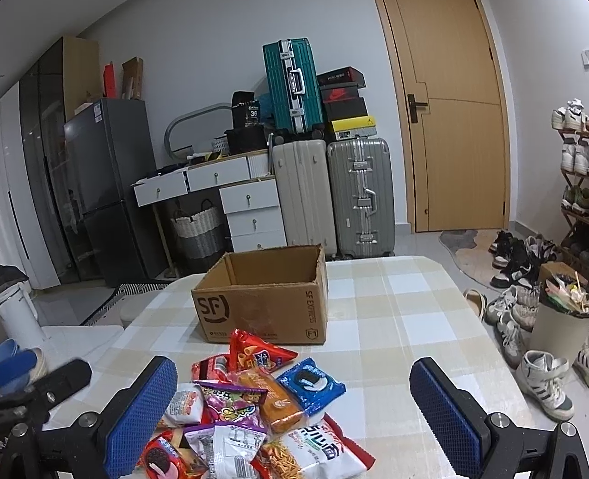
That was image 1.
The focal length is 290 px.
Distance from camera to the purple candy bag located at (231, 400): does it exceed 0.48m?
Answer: No.
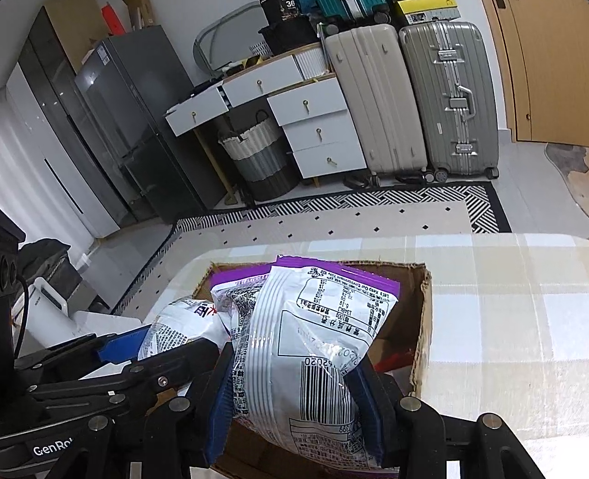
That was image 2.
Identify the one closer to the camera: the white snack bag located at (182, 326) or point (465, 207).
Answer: white snack bag located at (182, 326)
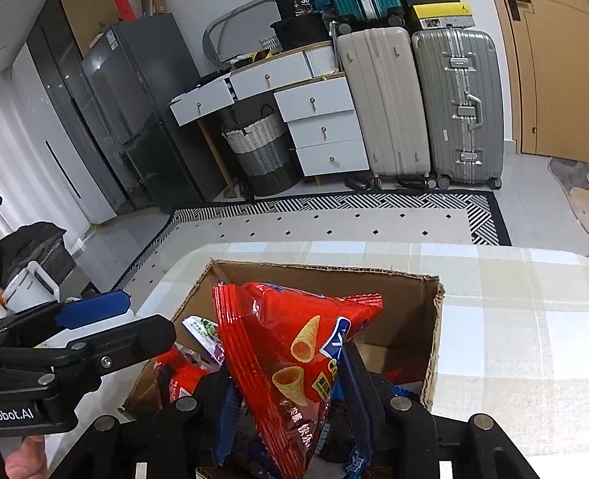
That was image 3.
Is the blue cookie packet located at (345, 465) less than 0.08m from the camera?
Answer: No.
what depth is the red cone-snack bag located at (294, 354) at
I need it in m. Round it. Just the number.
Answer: 0.1
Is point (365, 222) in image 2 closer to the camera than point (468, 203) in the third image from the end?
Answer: Yes.
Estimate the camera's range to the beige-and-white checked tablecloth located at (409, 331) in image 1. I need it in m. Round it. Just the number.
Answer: 0.4
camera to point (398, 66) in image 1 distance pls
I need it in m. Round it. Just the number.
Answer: 2.1
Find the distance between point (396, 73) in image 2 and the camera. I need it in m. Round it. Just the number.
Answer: 1.2
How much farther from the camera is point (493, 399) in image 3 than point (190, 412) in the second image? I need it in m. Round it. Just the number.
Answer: 0.1
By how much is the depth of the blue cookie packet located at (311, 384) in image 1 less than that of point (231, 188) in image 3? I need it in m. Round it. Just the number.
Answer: 1.9
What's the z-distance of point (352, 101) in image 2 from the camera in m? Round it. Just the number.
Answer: 1.4
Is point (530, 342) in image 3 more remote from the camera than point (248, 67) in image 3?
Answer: No.
